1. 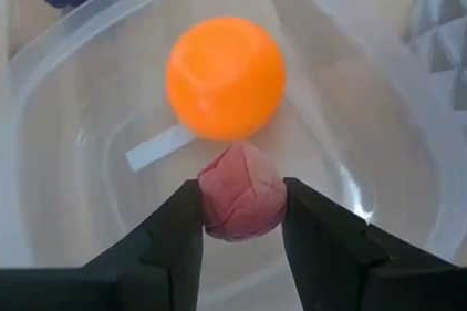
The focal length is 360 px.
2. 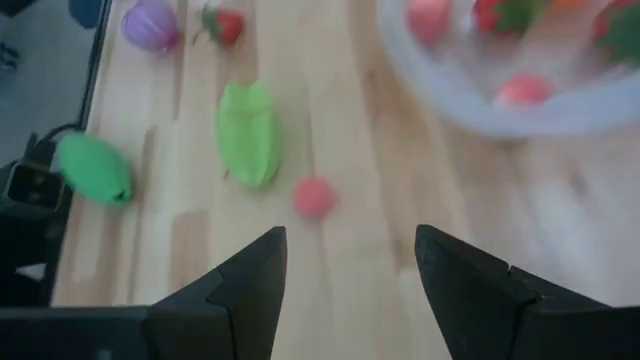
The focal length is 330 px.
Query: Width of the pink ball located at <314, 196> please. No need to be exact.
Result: 0.03m
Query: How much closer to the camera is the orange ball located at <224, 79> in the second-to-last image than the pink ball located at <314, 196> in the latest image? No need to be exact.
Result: 0.07m
